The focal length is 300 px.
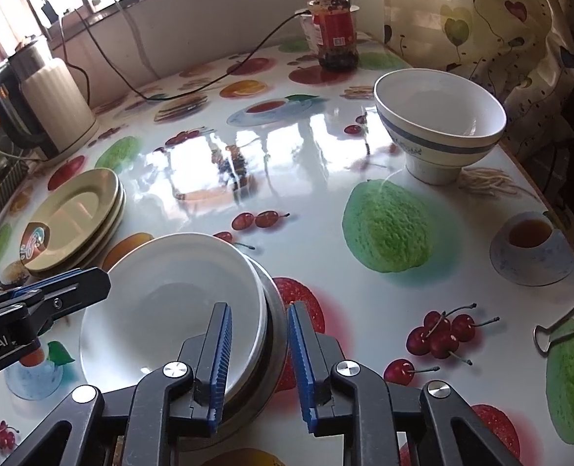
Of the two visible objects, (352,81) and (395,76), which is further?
(352,81)

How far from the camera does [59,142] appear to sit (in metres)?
0.42

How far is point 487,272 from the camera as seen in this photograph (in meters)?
0.18

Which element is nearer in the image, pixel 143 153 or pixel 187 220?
pixel 187 220

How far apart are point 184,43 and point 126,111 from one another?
0.672 feet

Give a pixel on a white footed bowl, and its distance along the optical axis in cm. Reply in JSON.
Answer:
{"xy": [440, 125], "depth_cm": 22.9}

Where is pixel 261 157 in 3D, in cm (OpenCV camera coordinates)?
(-2.6, -7.8, 30.7)

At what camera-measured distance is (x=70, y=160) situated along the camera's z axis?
0.43 metres

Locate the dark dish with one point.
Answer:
[276, 336]

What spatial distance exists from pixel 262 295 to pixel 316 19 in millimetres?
413

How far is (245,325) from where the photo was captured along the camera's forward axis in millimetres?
144

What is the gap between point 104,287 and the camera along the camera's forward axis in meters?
0.14

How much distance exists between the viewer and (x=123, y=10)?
451mm

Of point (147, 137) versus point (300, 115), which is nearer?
point (300, 115)

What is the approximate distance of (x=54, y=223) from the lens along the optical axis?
0.906 ft

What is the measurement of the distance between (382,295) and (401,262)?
2.9cm

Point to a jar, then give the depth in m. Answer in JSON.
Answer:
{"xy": [332, 27], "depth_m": 0.361}

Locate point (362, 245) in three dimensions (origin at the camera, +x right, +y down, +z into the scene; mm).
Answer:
(56, 9, 218)

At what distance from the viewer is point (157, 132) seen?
39.8cm

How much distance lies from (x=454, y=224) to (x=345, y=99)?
8.82 inches
